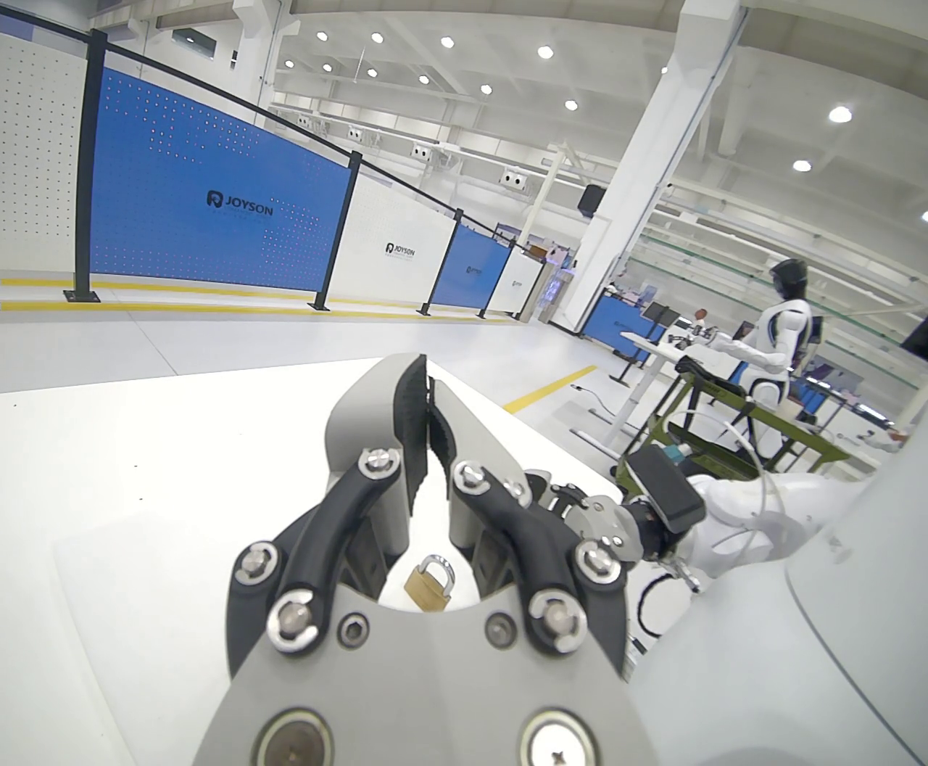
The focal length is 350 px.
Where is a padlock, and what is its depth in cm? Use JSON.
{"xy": [429, 584], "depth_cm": 33.1}
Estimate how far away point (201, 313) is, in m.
1.92
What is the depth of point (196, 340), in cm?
169.6
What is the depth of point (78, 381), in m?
1.19
